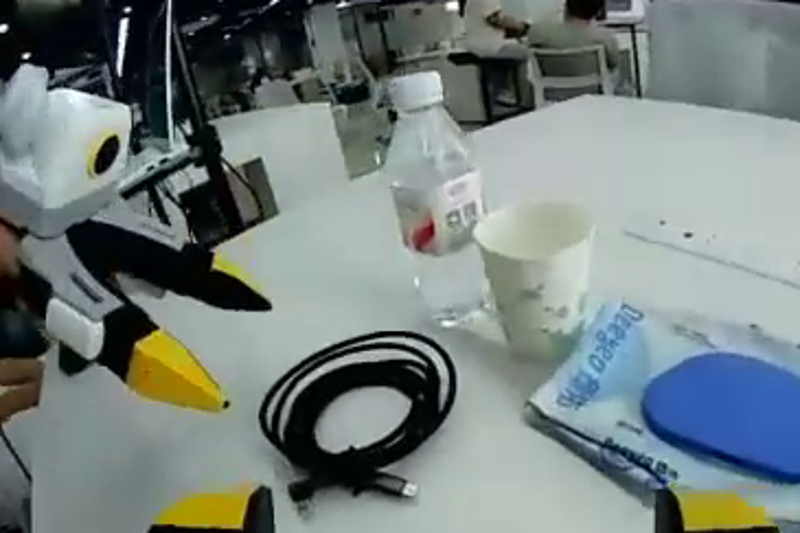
Question: Set the gripper width for the paper cup: how wide is it? Give it in cm. Number only.
Answer: 5.8

Question: teleop here, will the bottle fit between the pads at 4 centimeters open? Reply YES or NO.
Answer: NO

Question: How far off is the bottle from whoever took this picture? Give it in cm. Number only.
Answer: 29.3

